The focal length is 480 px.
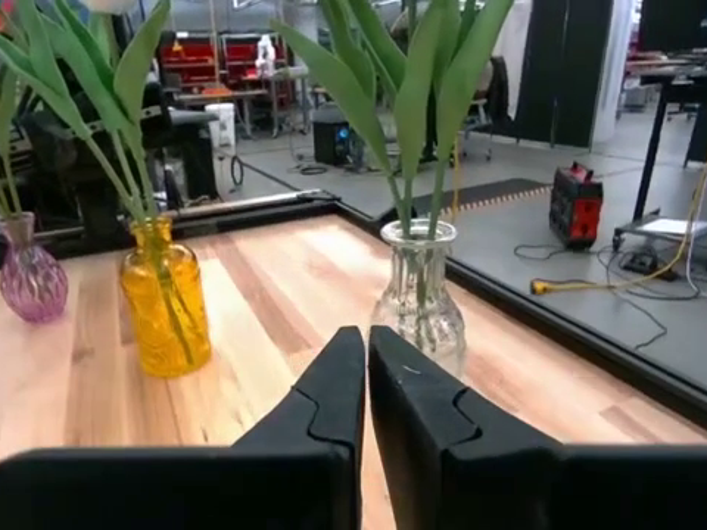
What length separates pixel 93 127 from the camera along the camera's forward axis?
48.6 cm

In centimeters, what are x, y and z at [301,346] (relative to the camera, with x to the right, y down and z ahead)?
(-4.9, 7.5, 43.3)

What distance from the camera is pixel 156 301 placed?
0.364m

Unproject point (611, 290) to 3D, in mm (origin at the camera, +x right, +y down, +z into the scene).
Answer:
(1326, 134, 2539)

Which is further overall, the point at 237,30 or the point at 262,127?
the point at 262,127

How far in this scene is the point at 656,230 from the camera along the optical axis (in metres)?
2.869

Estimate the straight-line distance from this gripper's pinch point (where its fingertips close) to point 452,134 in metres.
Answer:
0.176

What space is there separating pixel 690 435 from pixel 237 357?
13.43 inches

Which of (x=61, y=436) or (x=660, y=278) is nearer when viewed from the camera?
(x=61, y=436)

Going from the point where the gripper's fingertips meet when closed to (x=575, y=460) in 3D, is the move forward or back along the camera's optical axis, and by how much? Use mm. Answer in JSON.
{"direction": "back", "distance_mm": 74}

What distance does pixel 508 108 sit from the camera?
6.270 m

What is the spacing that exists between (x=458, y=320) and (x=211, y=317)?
270 millimetres

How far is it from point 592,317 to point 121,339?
2.282m

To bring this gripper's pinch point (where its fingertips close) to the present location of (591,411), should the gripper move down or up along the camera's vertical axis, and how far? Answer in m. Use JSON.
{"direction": "down", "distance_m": 0.087}

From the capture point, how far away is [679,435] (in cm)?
33.1

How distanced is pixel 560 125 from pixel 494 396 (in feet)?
20.896

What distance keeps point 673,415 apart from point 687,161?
18.443ft

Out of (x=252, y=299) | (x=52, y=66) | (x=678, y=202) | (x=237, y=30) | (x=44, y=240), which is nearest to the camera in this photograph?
(x=52, y=66)

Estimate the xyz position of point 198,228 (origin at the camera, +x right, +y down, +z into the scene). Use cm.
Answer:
(-24.4, -5.6, 72.4)

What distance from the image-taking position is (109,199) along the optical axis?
64.9 centimetres

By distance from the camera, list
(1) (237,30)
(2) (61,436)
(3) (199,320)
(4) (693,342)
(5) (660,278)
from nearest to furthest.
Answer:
(2) (61,436)
(3) (199,320)
(4) (693,342)
(5) (660,278)
(1) (237,30)

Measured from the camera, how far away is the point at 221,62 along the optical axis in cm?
553.6

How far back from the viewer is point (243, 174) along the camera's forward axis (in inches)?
206.99

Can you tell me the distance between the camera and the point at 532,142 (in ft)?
20.889

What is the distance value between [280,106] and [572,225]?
175.44 inches

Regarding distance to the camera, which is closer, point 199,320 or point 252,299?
point 199,320

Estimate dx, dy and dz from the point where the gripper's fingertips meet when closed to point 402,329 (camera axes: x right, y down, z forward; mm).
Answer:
(29, 24, 211)
